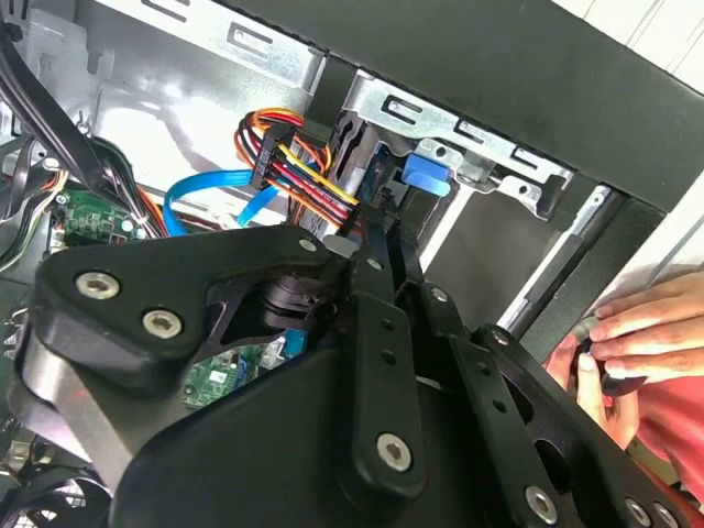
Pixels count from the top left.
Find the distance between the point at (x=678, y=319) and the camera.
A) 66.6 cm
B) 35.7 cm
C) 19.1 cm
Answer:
B) 35.7 cm
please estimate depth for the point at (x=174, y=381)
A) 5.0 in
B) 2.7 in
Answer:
B) 2.7 in
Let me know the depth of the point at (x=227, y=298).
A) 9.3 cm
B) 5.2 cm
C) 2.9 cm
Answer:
A) 9.3 cm
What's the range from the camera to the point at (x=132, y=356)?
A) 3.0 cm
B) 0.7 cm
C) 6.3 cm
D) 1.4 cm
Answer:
C) 6.3 cm
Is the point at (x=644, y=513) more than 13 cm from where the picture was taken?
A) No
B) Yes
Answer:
A) No
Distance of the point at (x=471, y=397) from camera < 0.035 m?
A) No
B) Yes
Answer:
A) No
